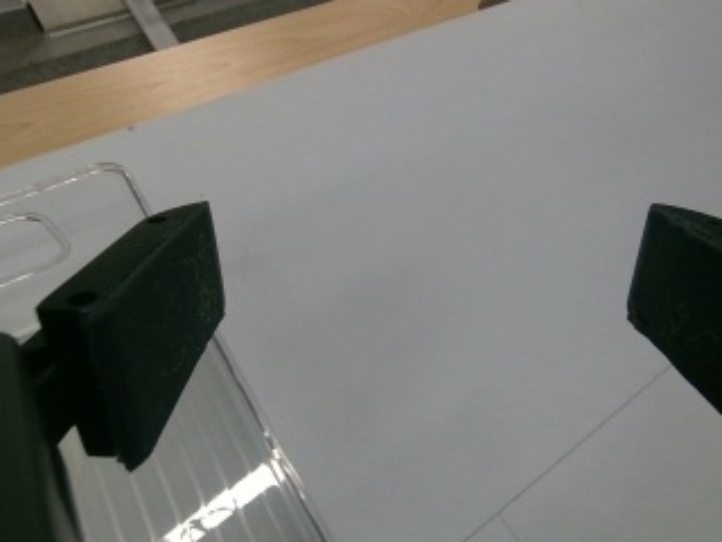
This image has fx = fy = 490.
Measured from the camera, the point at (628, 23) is 41.3 centimetres away.
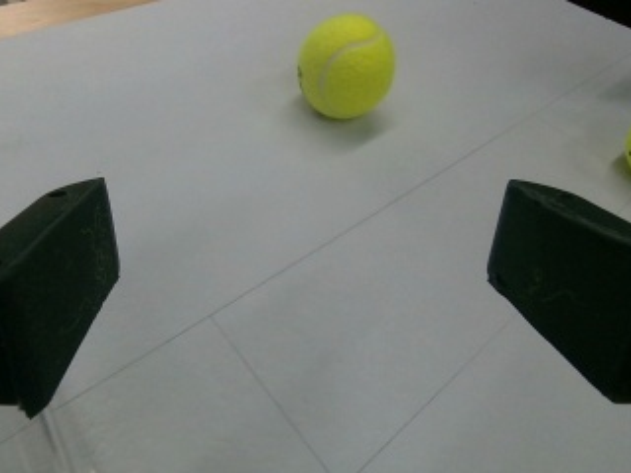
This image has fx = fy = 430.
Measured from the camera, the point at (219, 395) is 18.0 centimetres away.
